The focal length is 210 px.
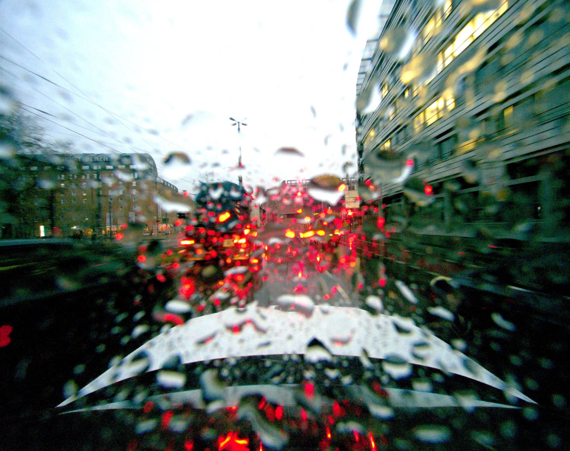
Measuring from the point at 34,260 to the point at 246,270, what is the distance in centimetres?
632

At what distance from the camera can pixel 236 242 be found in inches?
334

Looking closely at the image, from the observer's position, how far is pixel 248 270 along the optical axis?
317 inches

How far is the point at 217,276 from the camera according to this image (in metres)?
8.28

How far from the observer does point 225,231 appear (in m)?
8.89

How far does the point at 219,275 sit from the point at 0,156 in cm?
605

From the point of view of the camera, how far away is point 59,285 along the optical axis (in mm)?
2052

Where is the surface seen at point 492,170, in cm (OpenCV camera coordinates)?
(1000, -258, 1050)

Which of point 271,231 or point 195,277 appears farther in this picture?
point 271,231

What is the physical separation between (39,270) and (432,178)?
1438 centimetres

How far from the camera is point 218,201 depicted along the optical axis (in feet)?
29.6

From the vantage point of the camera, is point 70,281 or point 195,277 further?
point 195,277

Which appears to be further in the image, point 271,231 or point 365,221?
point 365,221

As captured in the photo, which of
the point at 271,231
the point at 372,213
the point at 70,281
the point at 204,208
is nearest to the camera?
the point at 70,281

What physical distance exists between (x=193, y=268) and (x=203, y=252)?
711 millimetres

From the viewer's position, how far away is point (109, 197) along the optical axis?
238ft

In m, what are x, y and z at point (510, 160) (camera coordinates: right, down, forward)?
(10.51, -2.97, 10.10)

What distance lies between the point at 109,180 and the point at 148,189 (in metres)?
12.8

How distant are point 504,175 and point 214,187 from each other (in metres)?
13.8

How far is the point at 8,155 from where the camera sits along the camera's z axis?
15.0 ft

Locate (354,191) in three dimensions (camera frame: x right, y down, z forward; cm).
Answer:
(1081, -531, 3510)

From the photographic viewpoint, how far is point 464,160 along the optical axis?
1095 cm

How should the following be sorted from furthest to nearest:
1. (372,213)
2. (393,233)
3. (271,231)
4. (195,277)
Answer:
1. (372,213)
2. (393,233)
3. (271,231)
4. (195,277)
